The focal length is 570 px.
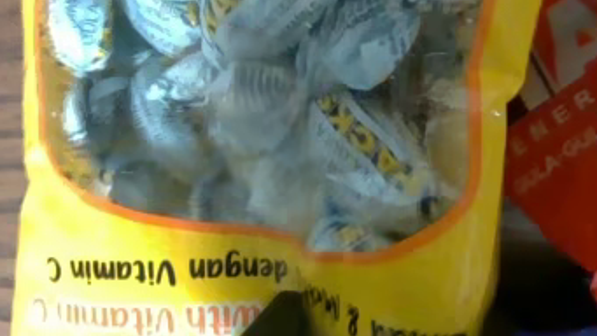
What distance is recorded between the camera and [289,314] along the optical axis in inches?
3.42

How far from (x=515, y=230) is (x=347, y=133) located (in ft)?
0.20

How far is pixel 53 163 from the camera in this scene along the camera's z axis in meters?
0.10

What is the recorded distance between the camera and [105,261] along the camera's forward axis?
0.10m

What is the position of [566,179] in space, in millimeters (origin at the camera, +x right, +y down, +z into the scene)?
(46, 2, 94)

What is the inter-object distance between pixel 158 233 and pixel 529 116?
68mm

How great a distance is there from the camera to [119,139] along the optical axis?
9.9 centimetres

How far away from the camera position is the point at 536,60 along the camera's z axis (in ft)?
0.33

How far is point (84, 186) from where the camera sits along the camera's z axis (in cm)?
10.1

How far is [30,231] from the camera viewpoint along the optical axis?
105 mm

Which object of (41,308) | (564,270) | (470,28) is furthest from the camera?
(564,270)

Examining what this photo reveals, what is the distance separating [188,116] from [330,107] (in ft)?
0.08

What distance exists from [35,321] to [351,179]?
6.1cm

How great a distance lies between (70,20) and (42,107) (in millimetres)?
16

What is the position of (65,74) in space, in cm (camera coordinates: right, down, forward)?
(-3.9, -1.6, 10.2)

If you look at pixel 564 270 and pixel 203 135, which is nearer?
pixel 203 135

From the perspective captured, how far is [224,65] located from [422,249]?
41 millimetres

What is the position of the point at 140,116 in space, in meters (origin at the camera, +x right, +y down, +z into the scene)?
(-0.025, -0.009, 0.097)

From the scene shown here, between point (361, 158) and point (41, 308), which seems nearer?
point (361, 158)

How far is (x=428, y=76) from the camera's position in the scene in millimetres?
81

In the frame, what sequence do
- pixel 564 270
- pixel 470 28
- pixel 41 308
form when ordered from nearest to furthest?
1. pixel 470 28
2. pixel 41 308
3. pixel 564 270

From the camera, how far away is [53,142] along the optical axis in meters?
0.10
